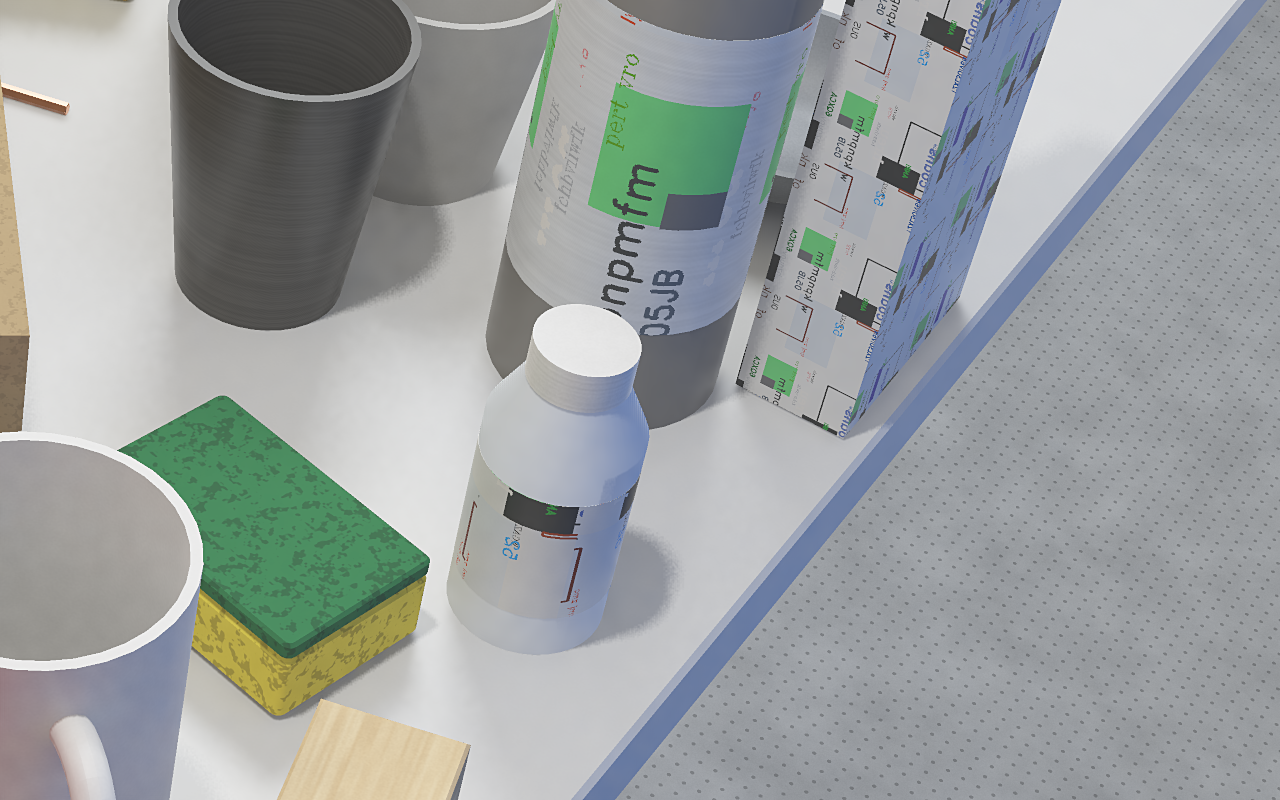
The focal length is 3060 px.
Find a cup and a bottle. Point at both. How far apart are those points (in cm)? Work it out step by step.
Cup: at (278, 152), depth ~ 90.0 cm
Bottle: at (551, 486), depth ~ 83.2 cm
Offset across the image ~ 12.7 cm
Depth offset = 90.0 - 83.2 = 6.8 cm
Straight-line distance = sqrt(offset across the image**2 + depth offset**2) = sqrt(12.7**2 + 6.8**2) = 14.4 cm
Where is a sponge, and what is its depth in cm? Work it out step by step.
Location: (282, 557)
Opposite edges: (127, 445), (373, 655)
Size in pixels = sqrt((373 - 127)**2 + (655 - 445)**2) = 323 px
Actual size ~ 9.2 cm
Distance from the camera = focal length * actual size / size in pixels = 3060 * 9.2 / 323 = 87.2 cm
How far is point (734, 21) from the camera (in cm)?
85.4
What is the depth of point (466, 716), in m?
0.85
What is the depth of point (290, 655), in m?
0.82
